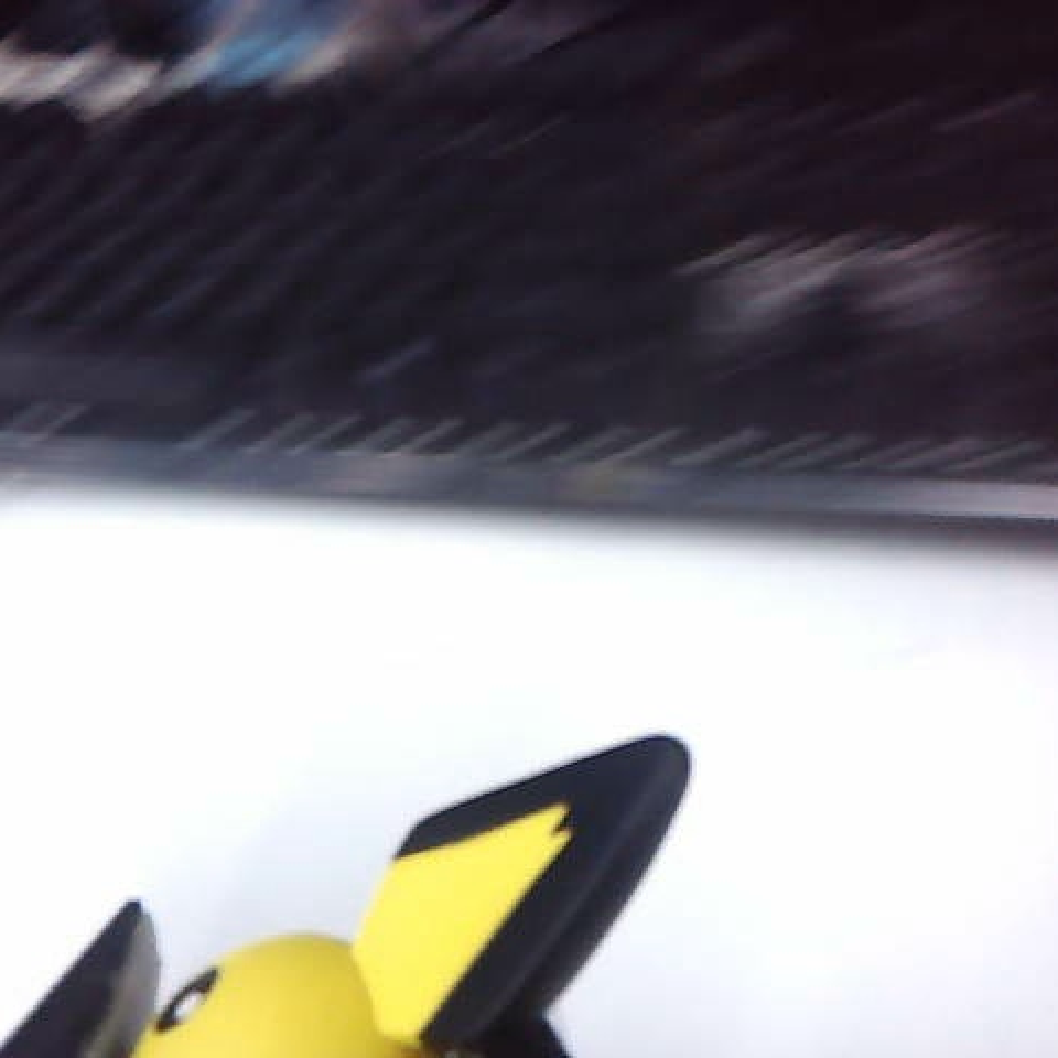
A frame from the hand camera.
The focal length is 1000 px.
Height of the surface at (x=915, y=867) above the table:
0.0 in.
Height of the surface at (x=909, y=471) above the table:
1.1 in.
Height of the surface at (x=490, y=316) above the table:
1.6 in.
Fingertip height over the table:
3.5 in.
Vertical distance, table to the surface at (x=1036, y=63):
2.0 in.
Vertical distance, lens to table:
7.2 in.
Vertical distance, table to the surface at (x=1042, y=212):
1.7 in.
